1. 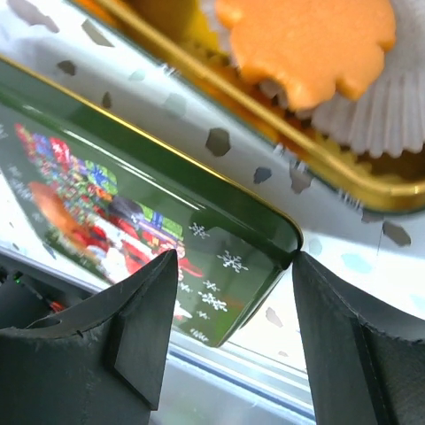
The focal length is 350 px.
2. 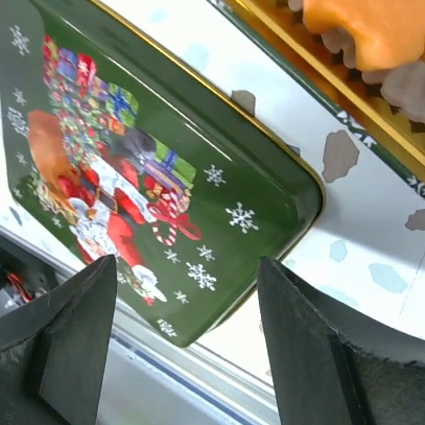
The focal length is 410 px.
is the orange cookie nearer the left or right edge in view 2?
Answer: right
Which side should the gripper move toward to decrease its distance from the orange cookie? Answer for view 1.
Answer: right
